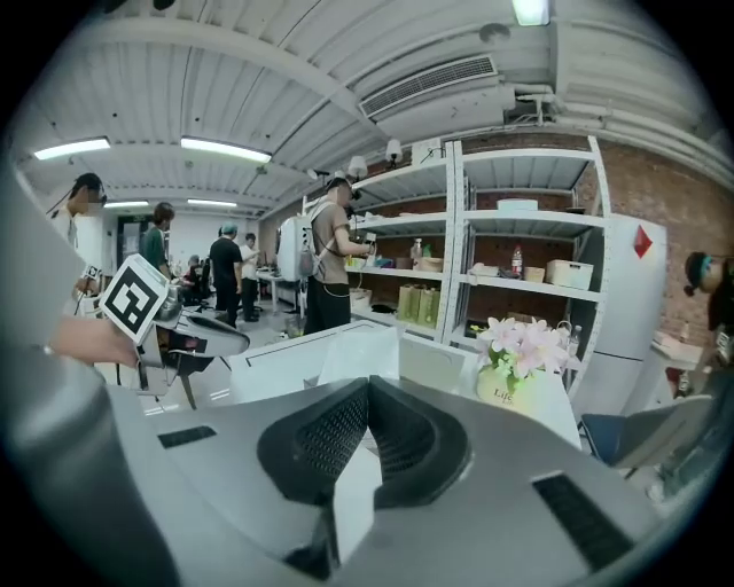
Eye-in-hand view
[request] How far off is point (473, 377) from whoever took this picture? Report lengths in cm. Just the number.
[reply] 39.3
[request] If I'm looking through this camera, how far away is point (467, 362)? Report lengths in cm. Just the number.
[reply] 46.9
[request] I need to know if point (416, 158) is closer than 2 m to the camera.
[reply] yes
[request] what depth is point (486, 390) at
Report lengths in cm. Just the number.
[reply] 30.2
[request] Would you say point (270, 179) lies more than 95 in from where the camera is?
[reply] yes
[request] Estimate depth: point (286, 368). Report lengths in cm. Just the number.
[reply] 41.3
